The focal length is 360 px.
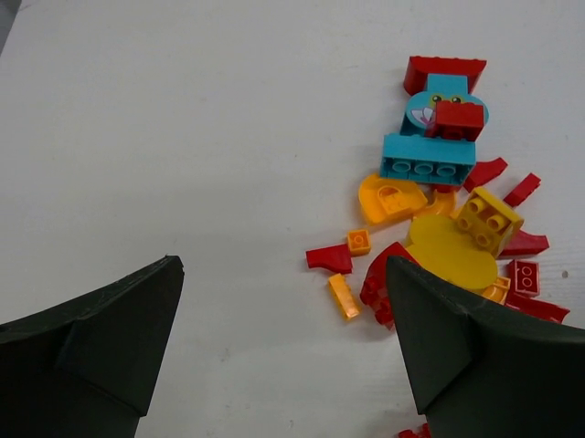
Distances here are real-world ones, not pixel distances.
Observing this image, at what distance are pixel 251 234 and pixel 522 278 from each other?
0.657ft

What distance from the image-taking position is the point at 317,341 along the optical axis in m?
0.25

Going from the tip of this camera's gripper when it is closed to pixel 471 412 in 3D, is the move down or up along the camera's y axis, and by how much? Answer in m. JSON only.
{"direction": "down", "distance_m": 0.025}

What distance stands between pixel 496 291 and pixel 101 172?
13.46 inches

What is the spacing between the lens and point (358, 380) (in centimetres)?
23.9

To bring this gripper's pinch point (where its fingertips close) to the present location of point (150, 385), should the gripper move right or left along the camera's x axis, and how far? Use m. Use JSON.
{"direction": "left", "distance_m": 0.042}

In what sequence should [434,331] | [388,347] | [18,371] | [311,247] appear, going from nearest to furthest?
[18,371] < [434,331] < [388,347] < [311,247]

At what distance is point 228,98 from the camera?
0.34m

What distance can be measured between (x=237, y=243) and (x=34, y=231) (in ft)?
0.60

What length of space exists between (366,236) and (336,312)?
0.06 m

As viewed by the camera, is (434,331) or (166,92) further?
(166,92)

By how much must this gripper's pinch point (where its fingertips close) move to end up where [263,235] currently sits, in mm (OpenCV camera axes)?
(-19, -7, 137)

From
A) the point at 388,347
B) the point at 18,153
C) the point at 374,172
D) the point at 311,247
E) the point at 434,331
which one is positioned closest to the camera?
the point at 434,331

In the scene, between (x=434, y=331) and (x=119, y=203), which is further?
(x=119, y=203)

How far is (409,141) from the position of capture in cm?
25.3

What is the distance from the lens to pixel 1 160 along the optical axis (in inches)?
13.50

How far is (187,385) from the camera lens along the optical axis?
249mm

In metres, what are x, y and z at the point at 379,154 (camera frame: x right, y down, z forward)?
(0.072, -0.059, 0.305)

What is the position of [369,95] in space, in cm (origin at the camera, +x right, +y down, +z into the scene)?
(6.9, -11.9, 33.0)

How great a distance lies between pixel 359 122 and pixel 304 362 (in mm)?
207

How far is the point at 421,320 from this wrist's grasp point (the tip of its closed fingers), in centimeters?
6.3

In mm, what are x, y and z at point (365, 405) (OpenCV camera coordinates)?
(46, 119, 234)

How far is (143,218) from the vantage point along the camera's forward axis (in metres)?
0.30

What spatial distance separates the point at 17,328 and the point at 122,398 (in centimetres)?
3.6

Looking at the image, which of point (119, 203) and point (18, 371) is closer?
point (18, 371)

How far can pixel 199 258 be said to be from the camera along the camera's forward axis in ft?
0.93

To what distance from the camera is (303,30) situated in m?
0.37
